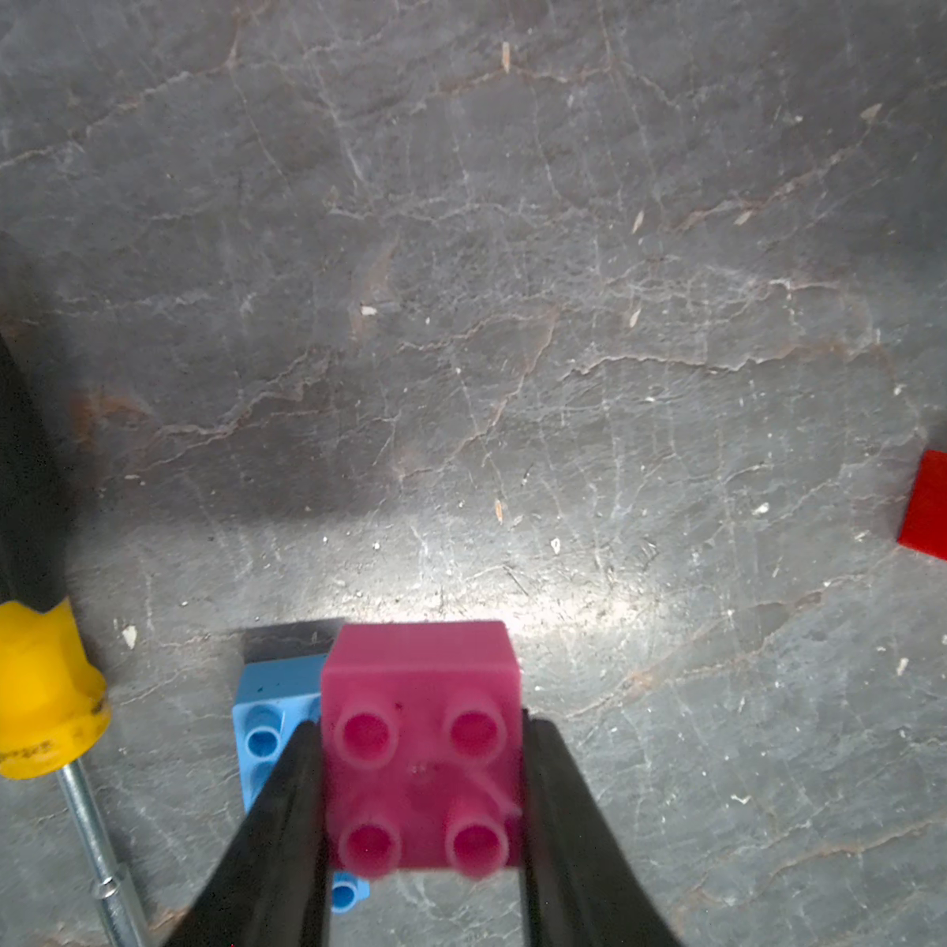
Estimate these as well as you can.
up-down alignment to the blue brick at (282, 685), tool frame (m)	down 0.03
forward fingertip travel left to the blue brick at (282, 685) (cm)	4
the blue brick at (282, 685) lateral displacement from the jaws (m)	left 0.04
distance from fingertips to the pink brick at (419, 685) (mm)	22
